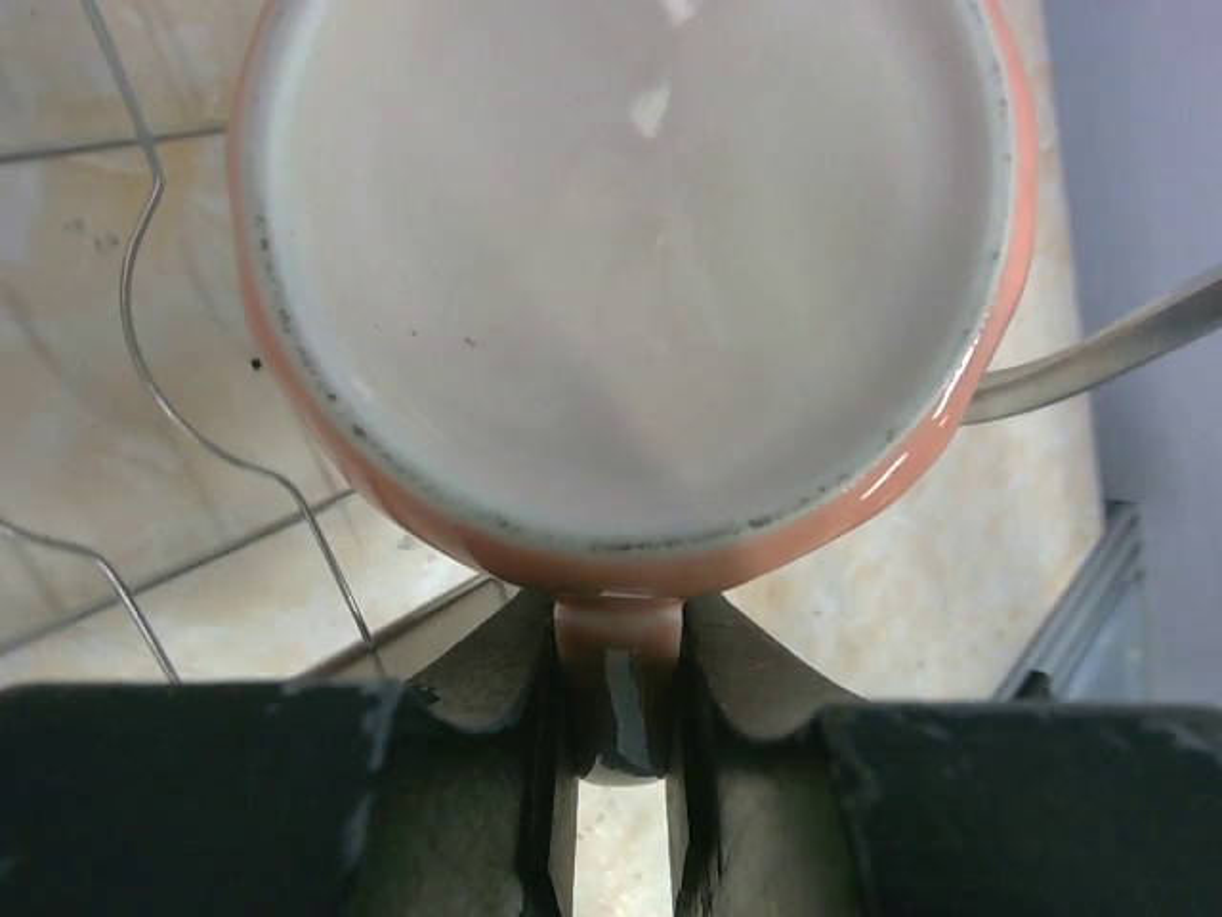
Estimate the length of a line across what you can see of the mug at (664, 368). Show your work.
True size: about 6.6 cm
Endpoints: (270, 368), (984, 368)
Size in pixels = 984 - 270 = 714 px
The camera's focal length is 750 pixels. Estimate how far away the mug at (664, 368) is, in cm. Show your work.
Depth = focal length * true size / size in pixels = 750 * 6.6 / 714 = 6.9 cm
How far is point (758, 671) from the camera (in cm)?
8.2
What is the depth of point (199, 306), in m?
0.193
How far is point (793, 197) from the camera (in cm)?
7.1
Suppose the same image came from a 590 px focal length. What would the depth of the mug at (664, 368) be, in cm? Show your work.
Depth = focal length * true size / size in pixels = 590 * 6.6 / 714 = 5.5 cm
